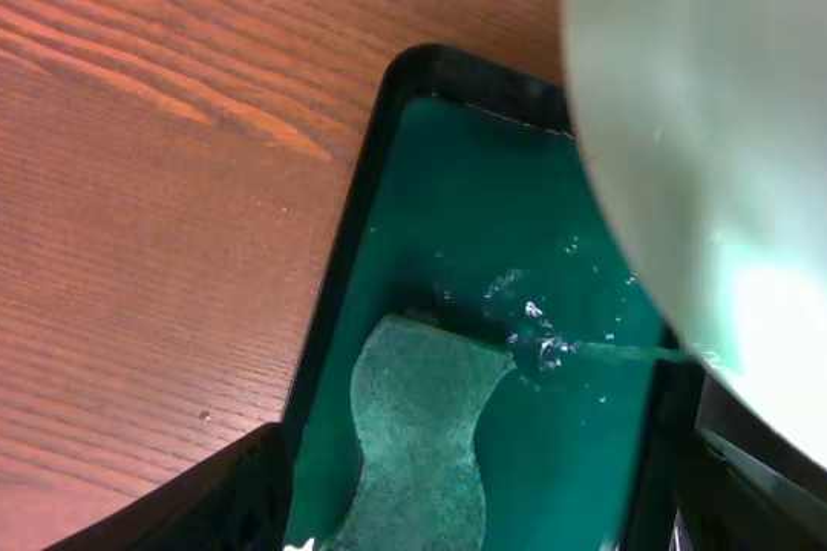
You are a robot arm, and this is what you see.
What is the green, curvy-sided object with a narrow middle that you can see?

A sponge

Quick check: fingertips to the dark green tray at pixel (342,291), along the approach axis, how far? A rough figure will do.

approximately 6 in

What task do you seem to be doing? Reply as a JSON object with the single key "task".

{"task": "pouring liquid from a pale, round-edged dish into a tray"}

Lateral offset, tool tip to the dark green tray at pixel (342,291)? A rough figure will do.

3 in left

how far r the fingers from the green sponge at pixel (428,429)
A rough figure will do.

approximately 6 in

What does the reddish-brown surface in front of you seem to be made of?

Wood

